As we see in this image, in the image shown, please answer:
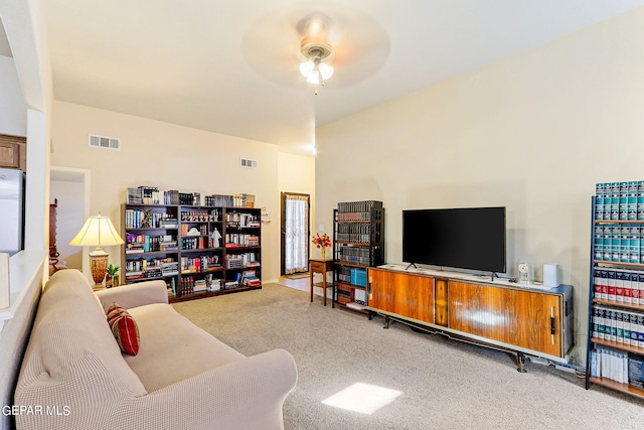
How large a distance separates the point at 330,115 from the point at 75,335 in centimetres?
445

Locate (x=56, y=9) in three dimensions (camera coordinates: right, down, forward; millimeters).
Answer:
(-2169, -1680, 2512)

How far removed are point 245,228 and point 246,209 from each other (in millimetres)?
357

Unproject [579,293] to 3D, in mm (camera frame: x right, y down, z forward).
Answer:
(2298, 702, 2744)

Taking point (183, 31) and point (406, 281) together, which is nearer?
point (183, 31)

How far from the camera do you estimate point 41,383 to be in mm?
985

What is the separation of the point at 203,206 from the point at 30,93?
3.24m

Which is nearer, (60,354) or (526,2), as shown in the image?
(60,354)

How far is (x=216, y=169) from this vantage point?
589 cm

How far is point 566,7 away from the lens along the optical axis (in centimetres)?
248

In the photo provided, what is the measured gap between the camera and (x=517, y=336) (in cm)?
274

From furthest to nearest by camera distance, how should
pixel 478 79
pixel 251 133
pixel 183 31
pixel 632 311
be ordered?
pixel 251 133 → pixel 478 79 → pixel 183 31 → pixel 632 311

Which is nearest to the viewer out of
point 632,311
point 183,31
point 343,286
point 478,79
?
point 632,311

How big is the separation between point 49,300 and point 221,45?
258 centimetres

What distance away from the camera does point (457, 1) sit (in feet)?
7.93

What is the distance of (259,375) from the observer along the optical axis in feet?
4.60

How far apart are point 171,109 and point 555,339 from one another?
5425 mm

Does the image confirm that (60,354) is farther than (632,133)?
No

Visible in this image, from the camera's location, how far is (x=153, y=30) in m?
2.80

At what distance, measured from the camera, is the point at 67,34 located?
9.33ft

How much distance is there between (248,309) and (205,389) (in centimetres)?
343

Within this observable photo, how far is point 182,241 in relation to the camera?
17.2ft

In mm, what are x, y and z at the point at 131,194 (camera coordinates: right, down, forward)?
(-2953, -312, 4754)
